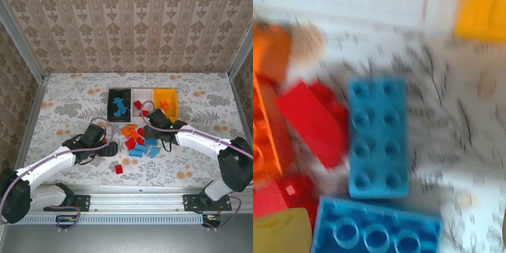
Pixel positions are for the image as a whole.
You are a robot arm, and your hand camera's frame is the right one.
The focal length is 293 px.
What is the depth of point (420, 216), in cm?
14.6
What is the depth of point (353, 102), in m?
0.159
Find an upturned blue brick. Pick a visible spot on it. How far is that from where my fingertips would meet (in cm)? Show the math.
Where the fingertips would meet: pixel (407, 220), depth ≈ 9.3 cm
Upturned blue brick: pixel (378, 238), depth ≈ 15.0 cm
Ahead = object depth − fingertip depth = 15.0 − 9.3 = 5.7 cm
Right of the fingertips ≈ -1.4 cm
Down from the fingertips ≈ 3.1 cm
Total distance = √(ahead² + right² + down²) = √(5.7² + (-1.4)² + 3.1²) = 6.6 cm
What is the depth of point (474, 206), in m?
0.167
